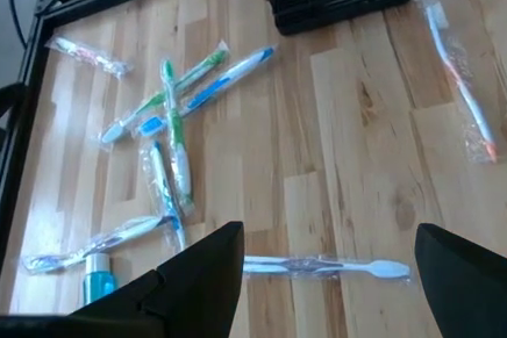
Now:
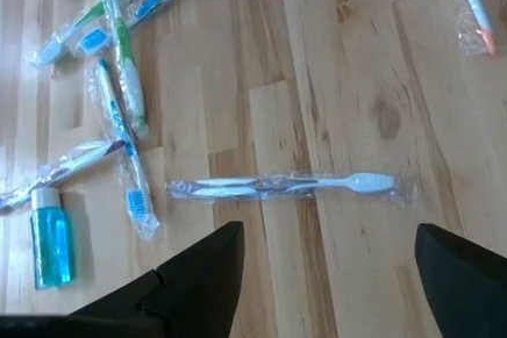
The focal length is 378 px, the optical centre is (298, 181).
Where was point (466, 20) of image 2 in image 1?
[472, 132]
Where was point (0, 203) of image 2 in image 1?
[56, 264]
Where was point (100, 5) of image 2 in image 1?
[159, 96]
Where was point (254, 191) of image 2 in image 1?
[285, 269]
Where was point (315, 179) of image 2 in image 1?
[340, 263]
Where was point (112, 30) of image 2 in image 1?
[167, 119]
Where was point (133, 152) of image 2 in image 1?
[179, 226]
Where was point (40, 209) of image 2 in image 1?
[92, 273]
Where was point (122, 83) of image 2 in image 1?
[173, 164]
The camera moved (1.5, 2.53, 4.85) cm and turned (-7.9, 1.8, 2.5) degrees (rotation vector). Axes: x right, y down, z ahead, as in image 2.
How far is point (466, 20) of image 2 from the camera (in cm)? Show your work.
Match in image 1: (472, 132)
Lens distortion: small
Without the rotation = (472, 132) rotated by (7.9, -1.8, -2.5) degrees = (459, 71)
Disparity in y = 71 − 20 = 51 px
Pixels from centre = 71 − 181 = -110 px
Depth = (focal length × move down − pixels from centre × move ahead) / disparity = (378 × 2.53 − (-110) × 4.85) / 51 = (956.34 − (-533.5)) / 51 = 1489.84 / 51 = 29.2 cm
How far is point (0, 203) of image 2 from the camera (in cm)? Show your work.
Match in image 1: (56, 264)
Lens distortion: small
Without the rotation = (56, 264) rotated by (7.9, -1.8, -2.5) degrees = (47, 222)
Disparity in x = 47 − 0 = 47 px
Pixels from centre = 47 − 298 = -251 px
Depth = (focal length × move right − pixels from centre × move ahead) / disparity = (378 × 1.5 − (-251) × 4.85) / 47 = (567 − (-1217.35)) / 47 = 1784.35 / 47 = 38.0 cm
